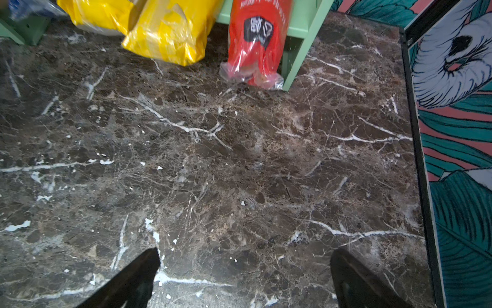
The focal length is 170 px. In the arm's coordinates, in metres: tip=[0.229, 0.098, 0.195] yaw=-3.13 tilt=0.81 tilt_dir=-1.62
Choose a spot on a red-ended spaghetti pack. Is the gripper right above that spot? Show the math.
Red-ended spaghetti pack: pixel (258, 25)
Where the gripper would land: (235, 236)
Offset right in the picture ≈ 0.018 m
Offset up in the picture ≈ 0.185 m
Picture right, in the arm's axes = (cos(yaw), sin(yaw)) = (cos(-3.13), sin(-3.13)) = (-1.000, -0.012)
Picture up, in the arm's axes = (-sin(yaw), cos(yaw)) = (0.012, -1.000)
Move = offset right × picture right + offset up × picture up = 0.018 × (-1.000, -0.012) + 0.185 × (0.012, -1.000) = (-0.016, -0.185) m
New position = tip + move = (0.229, 0.098) + (-0.016, -0.185) = (0.213, -0.087) m
Length of the move = √((-0.016)² + (-0.185)²) = 0.186 m
Lined up (within 0.02 m)? 0.186 ≥ 0.02, so no
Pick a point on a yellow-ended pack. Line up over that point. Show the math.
Yellow-ended pack: pixel (170, 32)
Where the gripper would land: (235, 236)
Offset right in the picture ≈ -0.069 m
Offset up in the picture ≈ 0.185 m
Picture right, in the arm's axes = (cos(yaw), sin(yaw)) = (cos(-3.13), sin(-3.13)) = (-1.000, -0.012)
Picture up, in the arm's axes = (-sin(yaw), cos(yaw)) = (0.012, -1.000)
Move = offset right × picture right + offset up × picture up = -0.069 × (-1.000, -0.012) + 0.185 × (0.012, -1.000) = (0.071, -0.184) m
New position = tip + move = (0.229, 0.098) + (0.071, -0.184) = (0.300, -0.086) m
Length of the move = √(0.071² + (-0.184)²) = 0.197 m
Lined up before moving (within 0.02 m)? 0.197 ≥ 0.02, so no
